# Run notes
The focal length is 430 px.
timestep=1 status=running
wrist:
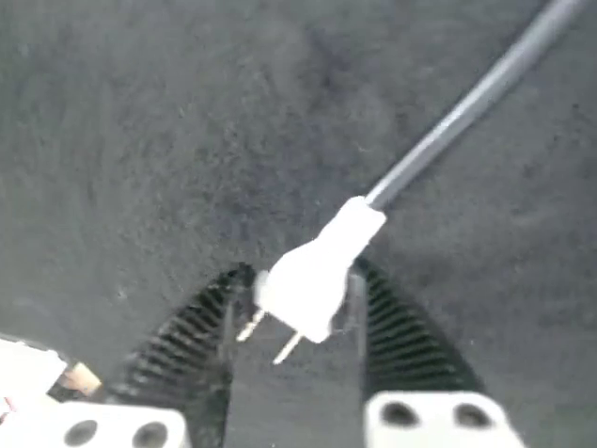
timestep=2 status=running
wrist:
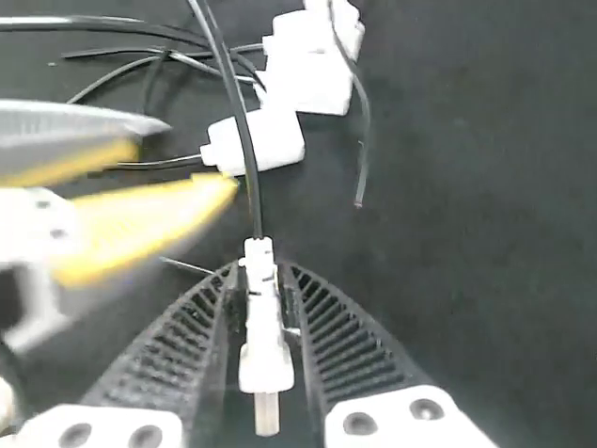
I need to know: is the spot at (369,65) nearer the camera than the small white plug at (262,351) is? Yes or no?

no

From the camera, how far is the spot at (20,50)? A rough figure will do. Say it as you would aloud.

twenty-eight centimetres

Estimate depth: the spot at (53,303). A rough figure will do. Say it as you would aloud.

eleven centimetres

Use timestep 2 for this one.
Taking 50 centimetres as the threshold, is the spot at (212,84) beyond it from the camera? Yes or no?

no

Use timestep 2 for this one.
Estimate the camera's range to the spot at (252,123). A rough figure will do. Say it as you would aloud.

twenty-four centimetres

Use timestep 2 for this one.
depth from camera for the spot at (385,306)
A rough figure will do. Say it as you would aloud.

twenty-three centimetres

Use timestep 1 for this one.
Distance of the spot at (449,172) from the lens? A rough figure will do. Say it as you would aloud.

eleven centimetres

